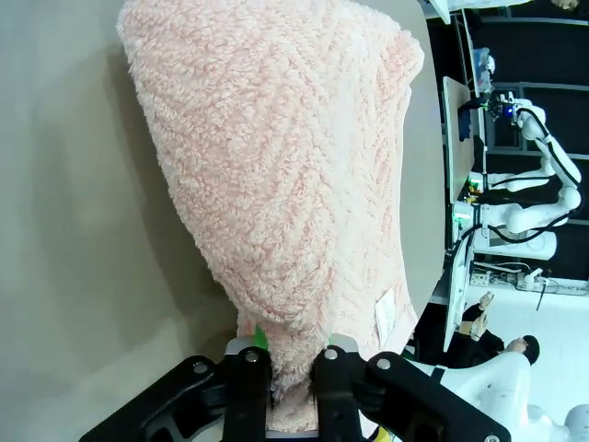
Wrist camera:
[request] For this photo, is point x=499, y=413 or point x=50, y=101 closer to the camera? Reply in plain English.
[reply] Point x=50, y=101.
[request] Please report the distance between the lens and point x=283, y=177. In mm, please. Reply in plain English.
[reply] That's 108 millimeters.
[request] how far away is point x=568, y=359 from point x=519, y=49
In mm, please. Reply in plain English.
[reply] I'd say 3288 millimeters.
